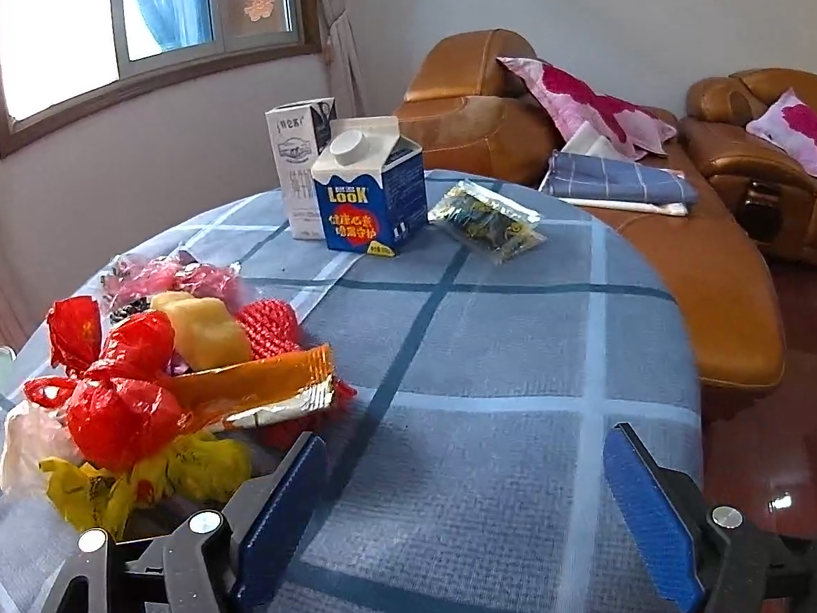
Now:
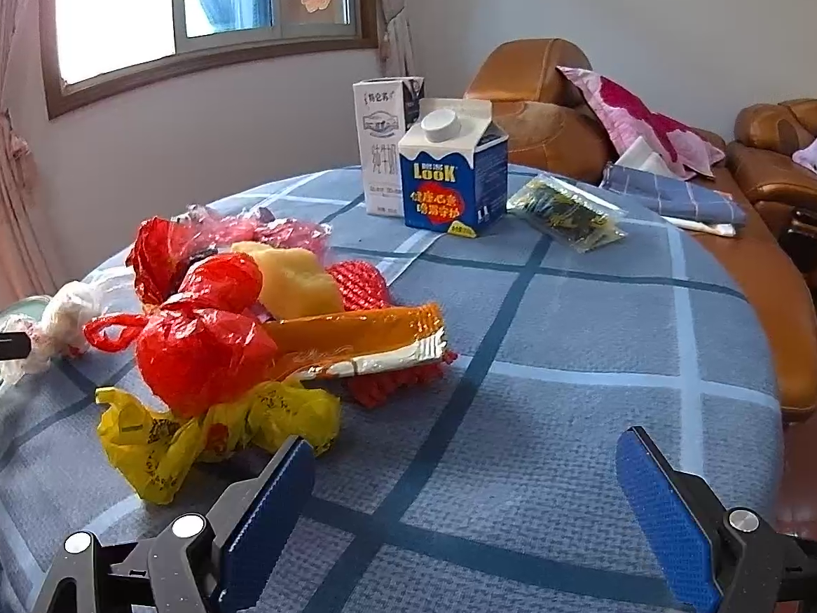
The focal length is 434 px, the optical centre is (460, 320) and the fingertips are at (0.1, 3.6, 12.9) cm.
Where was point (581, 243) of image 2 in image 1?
[497, 253]
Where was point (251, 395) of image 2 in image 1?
[168, 450]
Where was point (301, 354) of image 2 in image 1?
[213, 403]
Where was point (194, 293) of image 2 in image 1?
[111, 359]
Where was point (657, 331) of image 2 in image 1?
[565, 346]
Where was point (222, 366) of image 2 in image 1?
[138, 431]
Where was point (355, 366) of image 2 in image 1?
[256, 417]
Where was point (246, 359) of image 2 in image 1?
[156, 424]
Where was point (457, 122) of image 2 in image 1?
[365, 142]
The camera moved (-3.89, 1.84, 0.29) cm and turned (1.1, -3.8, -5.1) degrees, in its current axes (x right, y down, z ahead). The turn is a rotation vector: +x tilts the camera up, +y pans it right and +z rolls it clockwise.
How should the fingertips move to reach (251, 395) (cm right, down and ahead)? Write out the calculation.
Same point in image 1: (168, 450)
Lens distortion: too large to triangulate
Estimated depth ≈ 15.1 cm
Right of the camera ≈ -8.1 cm
Down from the camera ≈ 2.9 cm
From the fingertips = (right, down, depth) - fingertips = (-8.1, 2.9, 15.1) - (0.1, 3.6, 12.9) = (-8.2, -0.7, 2.2) cm
Between the fingers? no
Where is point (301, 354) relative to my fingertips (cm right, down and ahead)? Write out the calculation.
Same point in image 1: (213, 403)
Lens distortion: too large to triangulate
Estimated depth ≈ 18.5 cm
Right of the camera ≈ -7.1 cm
Down from the camera ≈ 1.5 cm
From the fingertips = (right, down, depth) - fingertips = (-7.1, 1.5, 18.5) - (0.1, 3.6, 12.9) = (-7.2, -2.1, 5.6) cm
Between the fingers? no
